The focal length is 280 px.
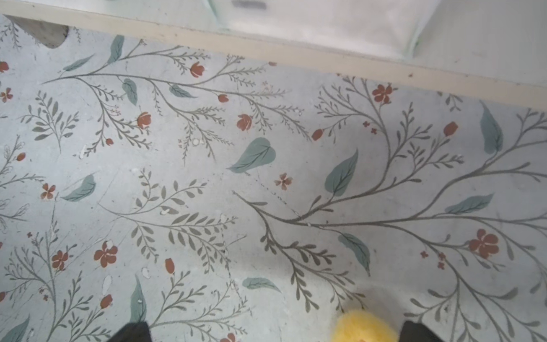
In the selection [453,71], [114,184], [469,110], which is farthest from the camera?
[114,184]

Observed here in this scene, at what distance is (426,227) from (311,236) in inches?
2.78

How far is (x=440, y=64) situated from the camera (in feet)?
0.414

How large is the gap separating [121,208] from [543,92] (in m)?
0.246

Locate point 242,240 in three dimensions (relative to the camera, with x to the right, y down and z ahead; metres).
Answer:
(-0.021, 0.043, 0.187)

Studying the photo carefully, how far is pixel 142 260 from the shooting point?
0.193 metres

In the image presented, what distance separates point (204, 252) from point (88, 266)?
0.085 meters

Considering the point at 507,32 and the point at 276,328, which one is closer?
the point at 507,32

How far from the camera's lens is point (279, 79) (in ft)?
0.682

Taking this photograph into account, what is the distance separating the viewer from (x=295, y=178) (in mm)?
191

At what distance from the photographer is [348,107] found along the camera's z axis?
197 mm

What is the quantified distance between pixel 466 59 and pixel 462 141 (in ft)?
0.240

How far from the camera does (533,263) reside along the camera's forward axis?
6.37 inches

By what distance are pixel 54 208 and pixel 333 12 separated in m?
0.227

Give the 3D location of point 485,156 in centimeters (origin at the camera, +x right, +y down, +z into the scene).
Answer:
(13.4, -0.8, 17.8)

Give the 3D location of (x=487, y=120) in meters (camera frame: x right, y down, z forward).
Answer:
(0.138, -0.030, 0.182)

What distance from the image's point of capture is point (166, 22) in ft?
0.494

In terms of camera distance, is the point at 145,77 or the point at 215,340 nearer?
the point at 215,340

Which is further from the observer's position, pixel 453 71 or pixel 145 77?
pixel 145 77

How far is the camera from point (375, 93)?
0.644ft

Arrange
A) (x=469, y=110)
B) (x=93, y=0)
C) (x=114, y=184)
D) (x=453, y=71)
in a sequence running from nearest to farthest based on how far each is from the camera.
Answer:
(x=453, y=71) → (x=93, y=0) → (x=469, y=110) → (x=114, y=184)

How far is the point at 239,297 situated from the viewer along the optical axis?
0.179m

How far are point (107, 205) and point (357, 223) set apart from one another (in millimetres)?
177
